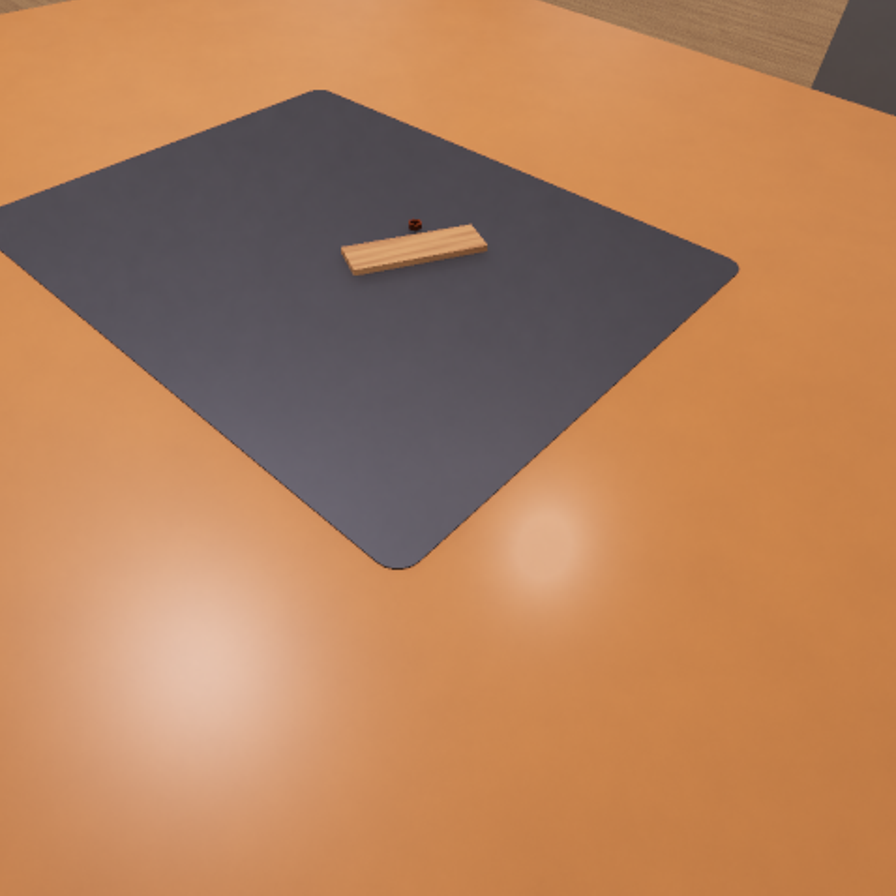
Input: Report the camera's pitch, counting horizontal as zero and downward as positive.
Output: 47 degrees.
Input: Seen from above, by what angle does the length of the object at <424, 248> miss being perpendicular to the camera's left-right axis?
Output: 63 degrees.
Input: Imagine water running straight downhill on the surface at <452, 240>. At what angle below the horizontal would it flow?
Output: 1 degree.
